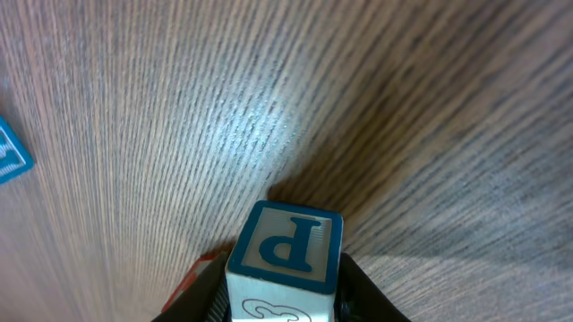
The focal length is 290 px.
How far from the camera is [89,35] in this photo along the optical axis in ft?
0.297

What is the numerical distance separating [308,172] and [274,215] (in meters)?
0.018

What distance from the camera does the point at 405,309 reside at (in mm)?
109

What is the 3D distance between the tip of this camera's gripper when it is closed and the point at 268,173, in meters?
0.031

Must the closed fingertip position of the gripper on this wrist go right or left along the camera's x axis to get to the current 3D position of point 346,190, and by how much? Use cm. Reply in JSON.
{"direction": "right", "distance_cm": 1.9}

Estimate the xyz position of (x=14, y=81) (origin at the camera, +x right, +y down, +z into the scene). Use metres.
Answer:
(-0.109, -0.032, 0.117)

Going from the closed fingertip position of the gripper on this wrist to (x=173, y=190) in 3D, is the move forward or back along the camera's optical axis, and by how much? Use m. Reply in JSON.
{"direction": "forward", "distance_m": 0.025}

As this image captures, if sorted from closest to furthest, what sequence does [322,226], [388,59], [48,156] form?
1. [388,59]
2. [322,226]
3. [48,156]

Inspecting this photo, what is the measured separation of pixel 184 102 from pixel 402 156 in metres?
0.067

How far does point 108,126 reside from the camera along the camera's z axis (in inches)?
4.40

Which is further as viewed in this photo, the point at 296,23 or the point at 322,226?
the point at 322,226

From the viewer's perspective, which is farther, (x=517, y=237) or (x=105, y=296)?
(x=105, y=296)

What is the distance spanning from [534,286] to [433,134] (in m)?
0.058

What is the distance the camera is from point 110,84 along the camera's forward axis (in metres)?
0.099

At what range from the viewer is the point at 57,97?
0.112m

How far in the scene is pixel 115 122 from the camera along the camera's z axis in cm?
10.9

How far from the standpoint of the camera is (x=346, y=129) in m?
0.078

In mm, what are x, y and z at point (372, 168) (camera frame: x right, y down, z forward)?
(25, 2, 81)

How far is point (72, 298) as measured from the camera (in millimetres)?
267

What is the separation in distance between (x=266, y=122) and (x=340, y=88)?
0.024m

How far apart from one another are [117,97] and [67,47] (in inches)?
0.86

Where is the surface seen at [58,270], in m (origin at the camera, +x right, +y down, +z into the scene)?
(-0.184, 0.090, 0.234)

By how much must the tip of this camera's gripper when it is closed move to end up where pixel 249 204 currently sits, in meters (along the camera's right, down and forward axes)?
(-0.012, -0.019, 0.013)

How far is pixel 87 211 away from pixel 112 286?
0.086 m

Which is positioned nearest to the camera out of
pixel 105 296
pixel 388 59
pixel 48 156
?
pixel 388 59

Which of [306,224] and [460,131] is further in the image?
[306,224]

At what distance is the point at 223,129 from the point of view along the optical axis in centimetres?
9.2
